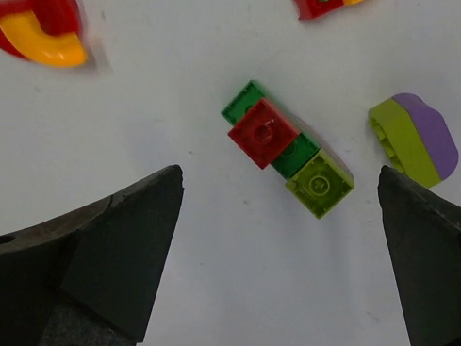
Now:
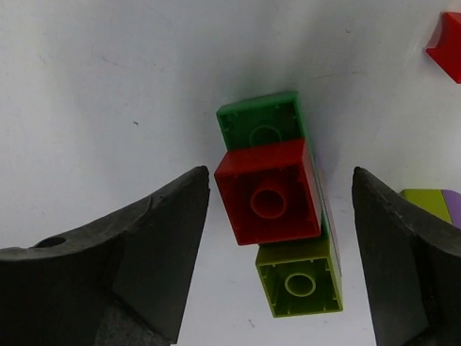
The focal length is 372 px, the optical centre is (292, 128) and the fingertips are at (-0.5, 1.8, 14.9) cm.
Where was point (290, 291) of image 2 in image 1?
[315, 193]
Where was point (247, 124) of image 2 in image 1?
[239, 109]
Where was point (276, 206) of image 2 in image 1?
[266, 133]
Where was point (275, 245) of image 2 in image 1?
[281, 159]
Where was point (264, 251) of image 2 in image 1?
[283, 170]
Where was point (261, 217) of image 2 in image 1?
[262, 144]
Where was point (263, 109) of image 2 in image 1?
[241, 96]
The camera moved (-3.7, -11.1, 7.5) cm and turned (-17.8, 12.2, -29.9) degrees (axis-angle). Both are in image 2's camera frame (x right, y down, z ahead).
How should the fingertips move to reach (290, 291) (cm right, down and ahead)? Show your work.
Match in image 1: (315, 193)
Lens distortion: small
Corrected for the turn = (315, 193) rotated by (17.8, -12.2, 29.9) degrees = (232, 64)
Parallax in y = 64 − 291 = -227 px
Pixels from centre = 64 − 128 = -64 px
Depth = (focal length × move down − pixels from centre × move ahead) / parallax = (372 × (-11.1) − (-64) × 7.5) / (-227) = (-4129.2 − (-480)) / (-227) = -3649.2 / (-227) = 16.1 cm
Right of the camera = (x − centre x) × depth / focal length = (290 − 292) × 16.1 / 372 = -0.1 cm
Down from the camera = (y − centre y) × depth / focal length = (291 − 128) × 16.1 / 372 = 7.1 cm
From the fingertips = (right, down, depth) − fingertips = (-0.1, 7.1, 16.1) − (-0.5, 1.8, 14.9) = (0.4, 5.3, 1.2) cm
Is that point where the fingertips would close? no
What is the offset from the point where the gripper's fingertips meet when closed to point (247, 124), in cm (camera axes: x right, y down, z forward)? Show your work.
Match in image 1: (239, 109)
Lens distortion: small
Corrected for the turn = (239, 109) rotated by (17.8, -12.2, 29.9) degrees = (201, -62)
Parallax in y = -62 − 124 = -186 px
Pixels from centre = -62 − 128 = -190 px
Depth = (focal length × move down − pixels from centre × move ahead) / parallax = (372 × (-11.1) − (-190) × 7.5) / (-186) = (-4129.2 − (-1425)) / (-186) = -2704.2 / (-186) = 14.5 cm
Right of the camera = (x − centre x) × depth / focal length = (247 − 292) × 14.5 / 372 = -1.8 cm
Down from the camera = (y − centre y) × depth / focal length = (124 − 128) × 14.5 / 372 = -0.2 cm
From the fingertips = (right, down, depth) − fingertips = (-1.8, -0.2, 14.5) − (-0.5, 1.8, 14.9) = (-1.3, -2.0, -0.4) cm
Is that point where the fingertips would close? maybe
